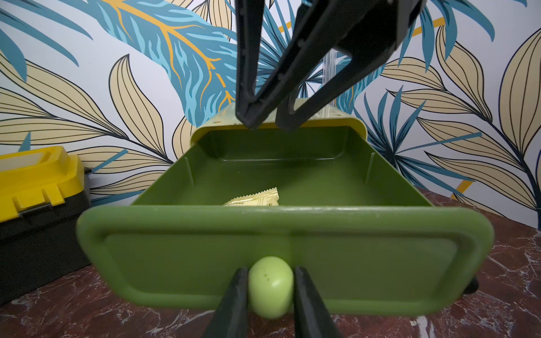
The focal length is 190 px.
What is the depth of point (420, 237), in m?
0.083
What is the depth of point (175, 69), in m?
0.480
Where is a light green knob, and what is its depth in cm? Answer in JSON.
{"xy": [271, 273], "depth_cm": 8.2}
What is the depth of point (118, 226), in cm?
8.8
